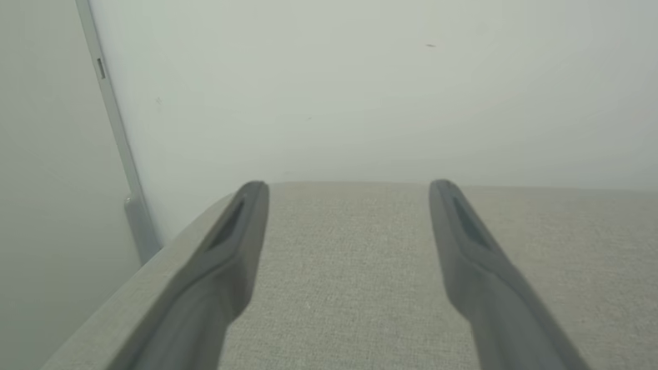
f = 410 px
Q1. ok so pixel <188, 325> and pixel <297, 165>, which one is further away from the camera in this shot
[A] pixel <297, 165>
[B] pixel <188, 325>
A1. A

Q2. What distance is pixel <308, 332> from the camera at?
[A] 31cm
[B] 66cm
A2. A

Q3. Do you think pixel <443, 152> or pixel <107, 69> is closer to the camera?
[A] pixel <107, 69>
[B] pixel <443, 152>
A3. B

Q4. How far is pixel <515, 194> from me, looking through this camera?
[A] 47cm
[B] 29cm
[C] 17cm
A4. A

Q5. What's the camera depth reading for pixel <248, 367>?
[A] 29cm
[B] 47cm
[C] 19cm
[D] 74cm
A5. A

